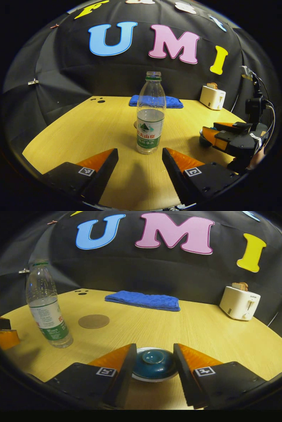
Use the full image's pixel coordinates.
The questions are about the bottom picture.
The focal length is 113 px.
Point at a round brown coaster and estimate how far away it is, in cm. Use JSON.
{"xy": [93, 320], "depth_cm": 33.3}
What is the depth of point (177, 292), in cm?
66.3
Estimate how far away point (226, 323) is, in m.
0.402
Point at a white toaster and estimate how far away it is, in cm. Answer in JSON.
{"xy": [239, 303], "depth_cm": 42.8}
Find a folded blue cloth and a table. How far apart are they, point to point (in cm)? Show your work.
Folded blue cloth: pixel (143, 300), depth ≈ 54.8 cm
Table: pixel (203, 333), depth ≈ 32.5 cm
Offset in the image plane ≈ 24.5 cm
Depth offset = 54.8 − 32.5 = 22.3 cm
Distance = √(offset in the image plane² + depth offset²) = √(24.5² + 22.3²) = 33.1 cm
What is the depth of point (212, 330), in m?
0.347
